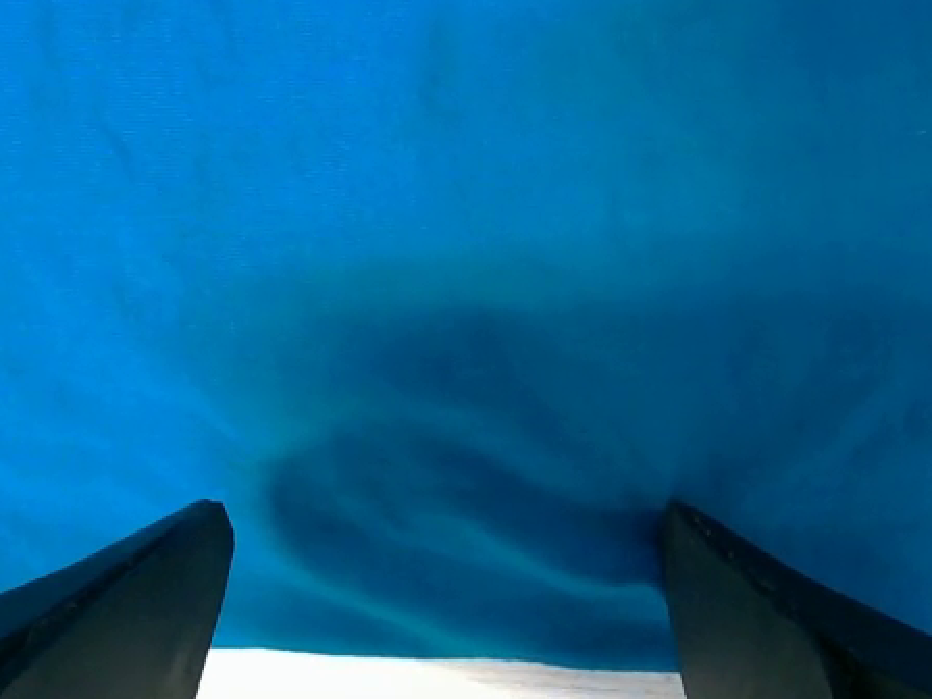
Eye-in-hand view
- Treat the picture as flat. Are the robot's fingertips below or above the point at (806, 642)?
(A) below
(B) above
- B
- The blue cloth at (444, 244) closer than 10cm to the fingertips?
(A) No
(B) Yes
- B
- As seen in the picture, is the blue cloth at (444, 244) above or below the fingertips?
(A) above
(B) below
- A
